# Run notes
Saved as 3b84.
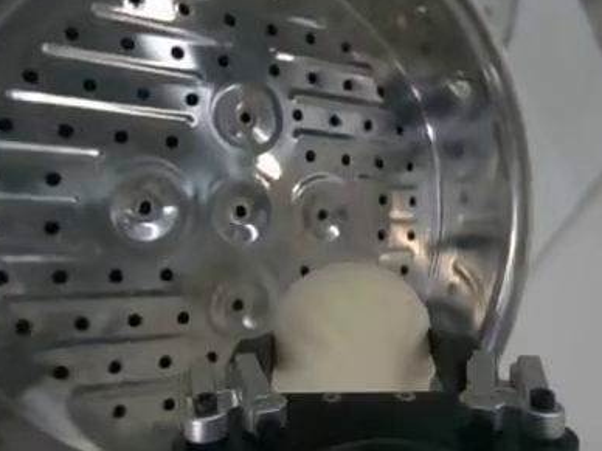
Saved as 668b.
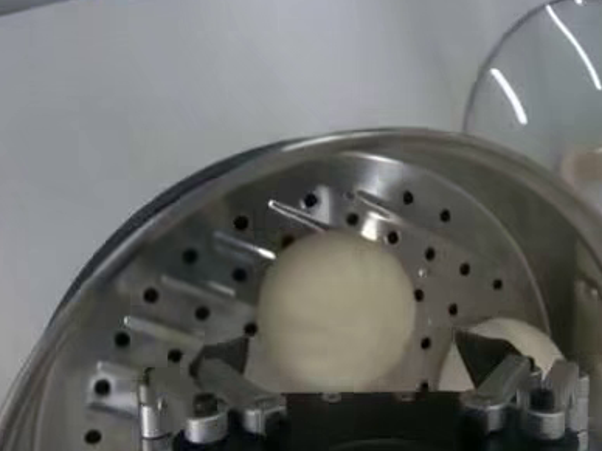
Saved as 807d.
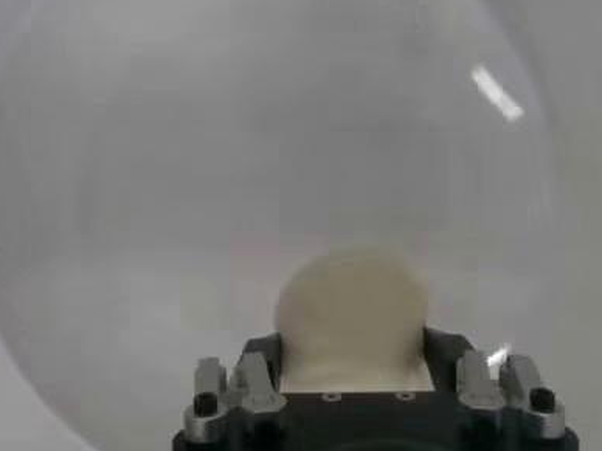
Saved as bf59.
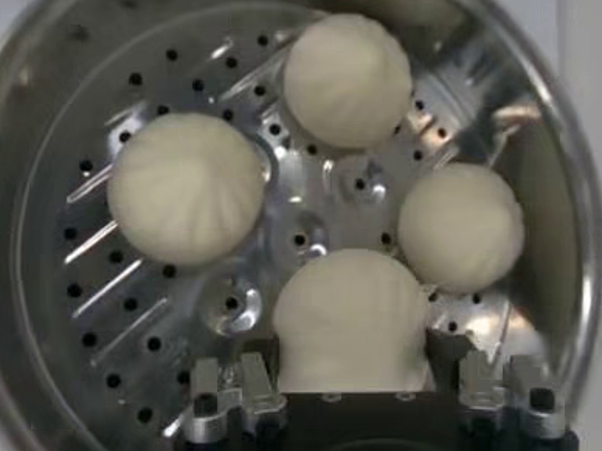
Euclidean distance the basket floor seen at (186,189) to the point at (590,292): 21.1 cm
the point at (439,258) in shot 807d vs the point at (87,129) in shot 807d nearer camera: The point at (87,129) in shot 807d
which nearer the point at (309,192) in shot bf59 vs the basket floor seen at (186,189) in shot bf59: The basket floor seen at (186,189) in shot bf59
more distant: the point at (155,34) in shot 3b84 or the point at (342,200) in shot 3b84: The point at (342,200) in shot 3b84
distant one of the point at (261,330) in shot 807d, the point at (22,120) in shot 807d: The point at (261,330) in shot 807d
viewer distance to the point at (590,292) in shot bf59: 25.8 cm
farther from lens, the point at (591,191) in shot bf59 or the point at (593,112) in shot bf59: The point at (593,112) in shot bf59
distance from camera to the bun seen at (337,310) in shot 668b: 22.9 cm
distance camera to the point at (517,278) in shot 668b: 29.3 cm
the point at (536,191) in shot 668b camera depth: 21.4 cm
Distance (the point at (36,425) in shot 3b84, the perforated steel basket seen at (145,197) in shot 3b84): 11.7 cm
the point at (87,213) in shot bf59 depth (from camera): 26.5 cm
